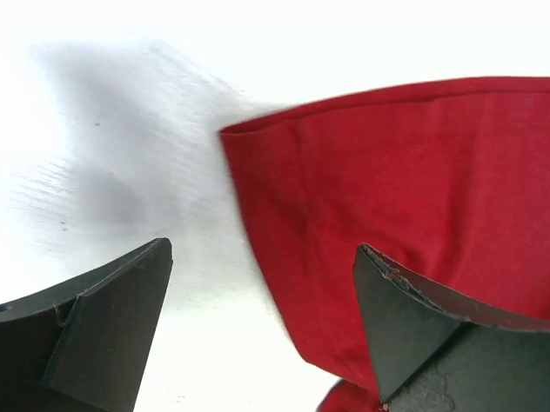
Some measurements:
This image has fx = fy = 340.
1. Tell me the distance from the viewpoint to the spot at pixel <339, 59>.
15 centimetres
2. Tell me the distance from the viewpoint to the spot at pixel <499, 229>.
25 centimetres
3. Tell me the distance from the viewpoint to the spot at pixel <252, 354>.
21 centimetres
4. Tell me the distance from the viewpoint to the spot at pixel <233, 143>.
15 centimetres
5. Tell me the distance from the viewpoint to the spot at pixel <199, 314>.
19 centimetres
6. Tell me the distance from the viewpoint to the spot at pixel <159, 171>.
15 centimetres
